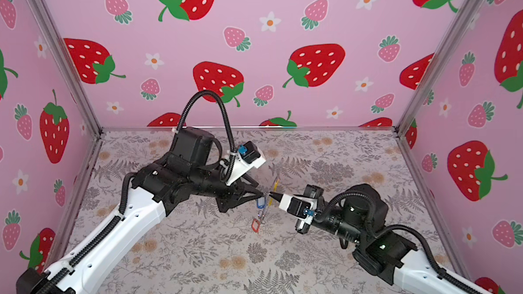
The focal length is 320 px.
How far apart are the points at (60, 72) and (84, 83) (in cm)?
9.2
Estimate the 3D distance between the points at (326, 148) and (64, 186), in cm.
91.8
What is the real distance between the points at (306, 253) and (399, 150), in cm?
57.4
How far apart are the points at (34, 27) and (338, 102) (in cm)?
101.4
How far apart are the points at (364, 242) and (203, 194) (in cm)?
31.2
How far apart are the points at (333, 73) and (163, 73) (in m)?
0.581
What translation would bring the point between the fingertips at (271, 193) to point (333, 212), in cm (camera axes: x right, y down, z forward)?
11.2, 3.0, -7.9
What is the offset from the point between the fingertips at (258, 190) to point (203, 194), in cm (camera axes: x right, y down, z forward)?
-11.5, 0.0, -8.4
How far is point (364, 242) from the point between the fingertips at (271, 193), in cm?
21.2
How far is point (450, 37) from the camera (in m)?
0.965
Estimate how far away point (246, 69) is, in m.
1.082
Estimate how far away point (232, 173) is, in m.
0.606
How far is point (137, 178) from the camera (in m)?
0.535
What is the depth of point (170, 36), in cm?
98.2
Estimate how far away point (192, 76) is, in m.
1.105
